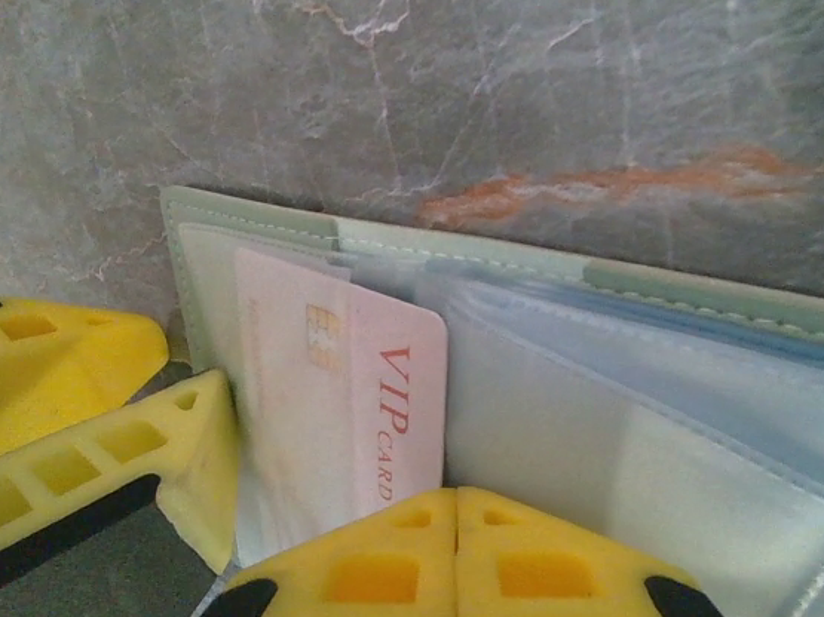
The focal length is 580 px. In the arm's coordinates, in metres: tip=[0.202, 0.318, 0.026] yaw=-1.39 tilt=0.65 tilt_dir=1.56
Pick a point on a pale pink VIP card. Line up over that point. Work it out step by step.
Pale pink VIP card: pixel (340, 390)
Going straight down, the gripper lands at: (478, 498)
Error right in the image ≈ -0.029 m
Error up in the image ≈ 0.012 m
Image right, in the arm's axes = (cos(yaw), sin(yaw)) = (cos(-1.39), sin(-1.39)) = (0.180, -0.984)
Image up, in the arm's axes = (-sin(yaw), cos(yaw)) = (0.984, 0.180)
Move = error right × image right + error up × image up = -0.029 × (0.180, -0.984) + 0.012 × (0.984, 0.180) = (0.007, 0.031) m
New position = tip + move = (0.202, 0.318) + (0.007, 0.031) = (0.209, 0.349) m
Distance to move = √(0.007² + 0.031²) = 0.032 m
Lined up already (within 0.02 m)? 0.032 ≥ 0.02, so no
